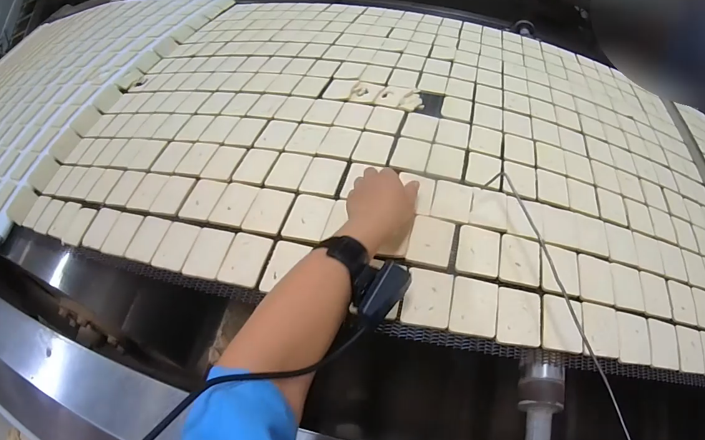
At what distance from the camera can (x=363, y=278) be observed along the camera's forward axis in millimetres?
379

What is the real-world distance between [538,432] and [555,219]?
12.83 inches

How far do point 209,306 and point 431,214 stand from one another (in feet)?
1.68

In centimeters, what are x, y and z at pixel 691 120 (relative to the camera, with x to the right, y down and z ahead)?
(107.4, -40.5, 87.7)

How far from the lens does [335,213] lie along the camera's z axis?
55.2cm

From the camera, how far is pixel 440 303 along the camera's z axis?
45.7 centimetres

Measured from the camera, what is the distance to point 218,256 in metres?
0.52

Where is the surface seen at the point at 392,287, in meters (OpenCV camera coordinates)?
(0.040, 0.067, 0.378)

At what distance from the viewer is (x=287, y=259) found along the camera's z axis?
506mm

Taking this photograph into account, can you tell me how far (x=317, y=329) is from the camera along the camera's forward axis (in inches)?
12.72

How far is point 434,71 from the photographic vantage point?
0.84 m

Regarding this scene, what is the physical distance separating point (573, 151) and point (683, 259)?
0.993 ft

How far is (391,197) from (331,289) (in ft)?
0.53

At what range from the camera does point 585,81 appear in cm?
88.0

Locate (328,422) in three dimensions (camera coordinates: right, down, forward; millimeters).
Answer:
(-118, 768, 1333)

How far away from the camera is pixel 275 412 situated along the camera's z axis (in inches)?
9.57
